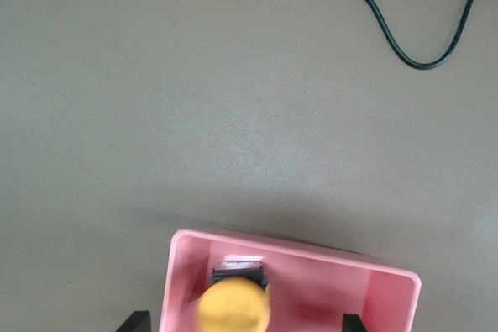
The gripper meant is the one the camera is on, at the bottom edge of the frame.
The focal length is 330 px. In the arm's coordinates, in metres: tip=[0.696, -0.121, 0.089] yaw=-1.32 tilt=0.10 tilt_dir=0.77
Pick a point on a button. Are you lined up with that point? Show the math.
Button: pixel (233, 313)
Going straight down, the gripper lands at: (252, 310)
Gap right in the image ≈ -0.010 m
Gap up in the image ≈ -0.002 m
Image right, in the arm's axes = (cos(yaw), sin(yaw)) = (cos(-1.32), sin(-1.32)) = (0.248, -0.969)
Image up, in the arm's axes = (-sin(yaw), cos(yaw)) = (0.969, 0.248)
Move = gap right * image right + gap up * image up = -0.010 * (0.248, -0.969) + (-0.002) * (0.969, 0.248) = (-0.004, 0.009) m
Target = tip + move = (0.696, -0.121) + (-0.004, 0.009) = (0.692, -0.112) m
Length of the move = sqrt((-0.004)^2 + 0.009^2) = 0.010 m
Lined up (within 0.02 m)? 0.010 < 0.02, so yes
